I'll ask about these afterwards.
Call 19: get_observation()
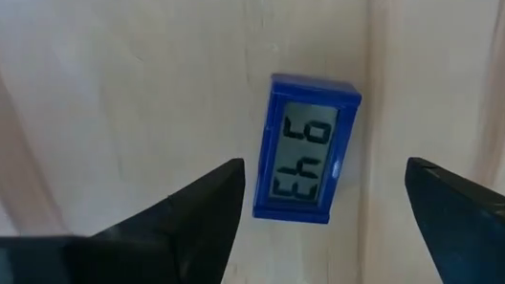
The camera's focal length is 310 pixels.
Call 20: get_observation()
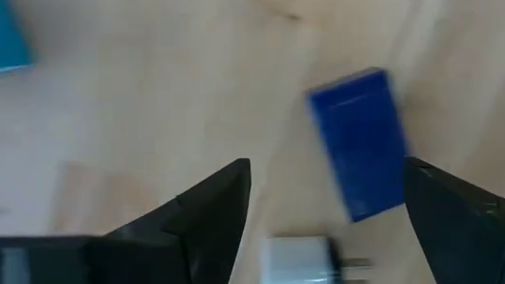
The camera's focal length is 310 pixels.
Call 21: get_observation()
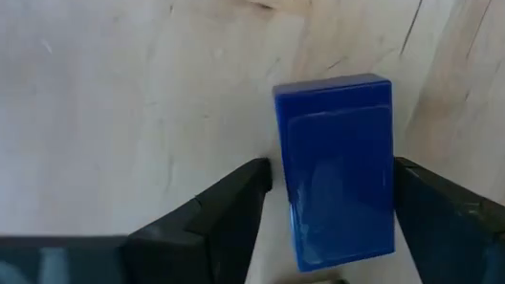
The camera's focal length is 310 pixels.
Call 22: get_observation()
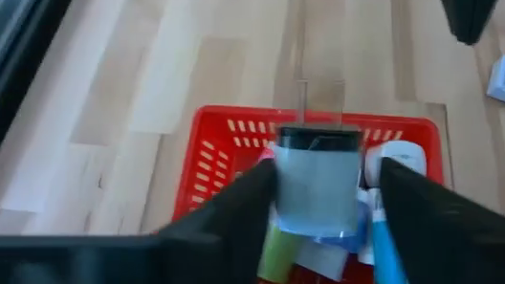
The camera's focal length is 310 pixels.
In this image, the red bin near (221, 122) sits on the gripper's left.
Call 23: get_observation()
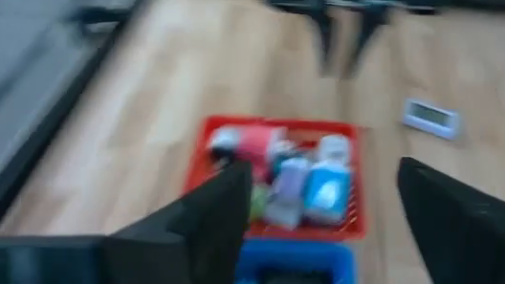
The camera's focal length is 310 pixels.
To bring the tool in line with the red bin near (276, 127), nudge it left.
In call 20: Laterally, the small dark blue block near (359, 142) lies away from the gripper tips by 0.6 inches right.
